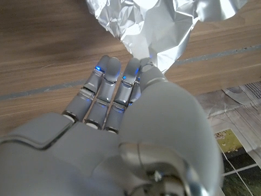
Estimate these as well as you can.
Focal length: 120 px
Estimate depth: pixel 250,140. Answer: Around 50 centimetres.
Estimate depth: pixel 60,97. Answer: Around 30 centimetres.
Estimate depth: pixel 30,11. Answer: Around 14 centimetres.
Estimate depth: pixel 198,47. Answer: Around 29 centimetres.
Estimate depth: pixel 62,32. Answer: Around 17 centimetres.
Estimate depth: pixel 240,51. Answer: Around 36 centimetres.
